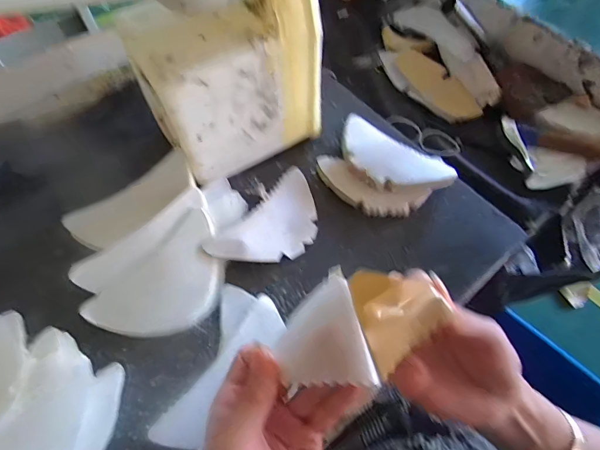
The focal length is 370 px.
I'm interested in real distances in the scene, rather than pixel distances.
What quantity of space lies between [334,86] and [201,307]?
36.5cm

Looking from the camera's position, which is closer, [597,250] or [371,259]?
[371,259]

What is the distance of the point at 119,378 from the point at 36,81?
406 millimetres

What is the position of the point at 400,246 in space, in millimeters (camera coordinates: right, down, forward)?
(113, 24, 417)

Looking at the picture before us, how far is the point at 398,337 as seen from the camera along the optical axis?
0.226 metres

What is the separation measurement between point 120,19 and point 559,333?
5.052 ft

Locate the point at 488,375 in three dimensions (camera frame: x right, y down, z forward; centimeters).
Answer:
(13.1, 10.5, 25.8)

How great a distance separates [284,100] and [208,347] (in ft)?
0.867

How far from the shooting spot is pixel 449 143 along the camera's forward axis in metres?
0.514

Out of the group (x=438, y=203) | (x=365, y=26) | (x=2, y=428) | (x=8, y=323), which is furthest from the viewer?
(x=365, y=26)

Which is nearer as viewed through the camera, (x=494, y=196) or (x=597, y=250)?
(x=494, y=196)

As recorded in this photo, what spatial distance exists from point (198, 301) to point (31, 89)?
0.377 metres

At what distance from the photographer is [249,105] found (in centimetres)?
38.2

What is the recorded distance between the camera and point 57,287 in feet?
1.224

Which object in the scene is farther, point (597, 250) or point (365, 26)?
point (365, 26)

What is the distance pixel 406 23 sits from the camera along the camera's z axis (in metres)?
0.661

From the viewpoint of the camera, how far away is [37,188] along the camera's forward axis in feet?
1.488

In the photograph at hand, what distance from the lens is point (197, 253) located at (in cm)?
38.6

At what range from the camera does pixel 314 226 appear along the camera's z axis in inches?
16.63

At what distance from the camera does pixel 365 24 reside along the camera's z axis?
0.657m

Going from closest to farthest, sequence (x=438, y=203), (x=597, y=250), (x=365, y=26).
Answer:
1. (x=438, y=203)
2. (x=597, y=250)
3. (x=365, y=26)

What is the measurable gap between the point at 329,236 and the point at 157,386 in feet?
0.738

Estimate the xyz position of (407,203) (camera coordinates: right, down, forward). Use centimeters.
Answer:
(12.4, -2.5, 42.7)
